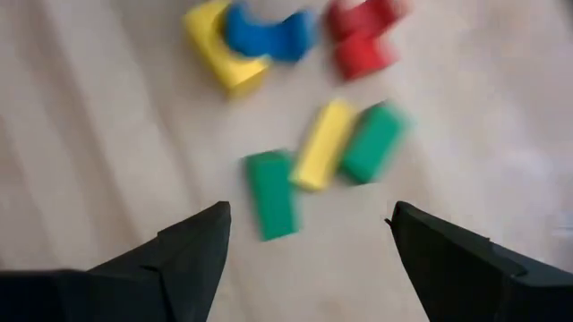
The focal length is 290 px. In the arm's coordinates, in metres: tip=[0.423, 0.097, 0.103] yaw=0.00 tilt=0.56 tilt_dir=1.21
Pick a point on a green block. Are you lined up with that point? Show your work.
Green block: at (269, 164)
Going straight down, the gripper lands at: (274, 210)
Offset right in the image ≈ -0.004 m
Offset up in the image ≈ 0.032 m
Image right, in the arm's axes = (cos(yaw), sin(yaw)) = (cos(0.00), sin(0.00)) = (1.000, 0.000)
Image up, in the arm's axes = (-sin(yaw), cos(yaw)) = (0.000, 1.000)
Move = offset right * image right + offset up * image up = -0.004 * (1.000, 0.000) + 0.032 * (0.000, 1.000) = (-0.004, 0.032) m
Goal = tip + move = (0.423, 0.097) + (-0.004, 0.032) = (0.419, 0.129) m
Distance to move = sqrt((-0.004)^2 + 0.032^2) = 0.032 m
Lined up (within 0.02 m)? 0.032 >= 0.02, so no
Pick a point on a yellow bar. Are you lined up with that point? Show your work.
Yellow bar: at (319, 159)
Going straight down, the gripper lands at: (274, 210)
Offset right in the image ≈ 0.033 m
Offset up in the image ≈ 0.038 m
Image right, in the arm's axes = (cos(yaw), sin(yaw)) = (cos(0.00), sin(0.00)) = (1.000, 0.000)
Image up, in the arm's axes = (-sin(yaw), cos(yaw)) = (0.000, 1.000)
Move = offset right * image right + offset up * image up = 0.033 * (1.000, 0.000) + 0.038 * (0.000, 1.000) = (0.033, 0.038) m
Goal = tip + move = (0.423, 0.097) + (0.033, 0.038) = (0.456, 0.135) m
Distance to move = sqrt(0.033^2 + 0.038^2) = 0.050 m
Lined up (within 0.02 m)? 0.050 >= 0.02, so no
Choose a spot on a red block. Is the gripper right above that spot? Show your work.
Red block: at (364, 56)
Going straight down, the gripper lands at: (274, 210)
Offset right in the image ≈ 0.071 m
Offset up in the image ≈ 0.122 m
Image right, in the arm's axes = (cos(yaw), sin(yaw)) = (cos(0.00), sin(0.00)) = (1.000, 0.000)
Image up, in the arm's axes = (-sin(yaw), cos(yaw)) = (0.000, 1.000)
Move = offset right * image right + offset up * image up = 0.071 * (1.000, 0.000) + 0.122 * (0.000, 1.000) = (0.071, 0.122) m
Goal = tip + move = (0.423, 0.097) + (0.071, 0.122) = (0.494, 0.219) m
Distance to move = sqrt(0.071^2 + 0.122^2) = 0.141 m
Lined up (within 0.02 m)? 0.141 >= 0.02, so no
